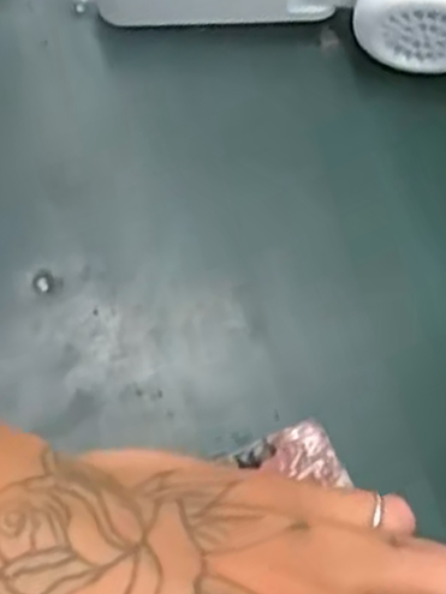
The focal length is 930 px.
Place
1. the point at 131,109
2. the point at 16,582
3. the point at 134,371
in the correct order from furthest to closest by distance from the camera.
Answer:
the point at 131,109
the point at 134,371
the point at 16,582

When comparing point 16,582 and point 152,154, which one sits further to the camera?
point 152,154

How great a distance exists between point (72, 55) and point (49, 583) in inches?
9.25

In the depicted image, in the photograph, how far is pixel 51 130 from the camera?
388 mm

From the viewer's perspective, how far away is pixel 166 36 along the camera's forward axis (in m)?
0.403

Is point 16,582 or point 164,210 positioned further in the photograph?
point 164,210

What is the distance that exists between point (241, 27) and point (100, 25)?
0.061m

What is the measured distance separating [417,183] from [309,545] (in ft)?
0.600

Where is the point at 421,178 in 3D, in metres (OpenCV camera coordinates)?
(0.082, -0.049, 0.387)

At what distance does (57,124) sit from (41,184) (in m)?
0.027

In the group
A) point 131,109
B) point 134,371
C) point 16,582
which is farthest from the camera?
point 131,109

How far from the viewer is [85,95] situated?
39.2cm

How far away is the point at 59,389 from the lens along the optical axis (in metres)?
0.352

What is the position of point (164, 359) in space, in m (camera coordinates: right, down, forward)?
(-0.022, 0.023, 0.354)

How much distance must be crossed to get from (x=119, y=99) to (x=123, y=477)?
0.185m

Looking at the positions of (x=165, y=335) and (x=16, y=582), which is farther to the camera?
(x=165, y=335)

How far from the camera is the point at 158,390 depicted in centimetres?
35.2

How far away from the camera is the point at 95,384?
35.3 cm

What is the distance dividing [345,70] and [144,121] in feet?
0.293

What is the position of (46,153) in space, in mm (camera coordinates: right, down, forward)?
(-74, -60, 387)

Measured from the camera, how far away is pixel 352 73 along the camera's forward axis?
0.397m

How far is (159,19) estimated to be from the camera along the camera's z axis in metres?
0.394

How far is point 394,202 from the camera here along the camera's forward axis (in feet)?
1.257
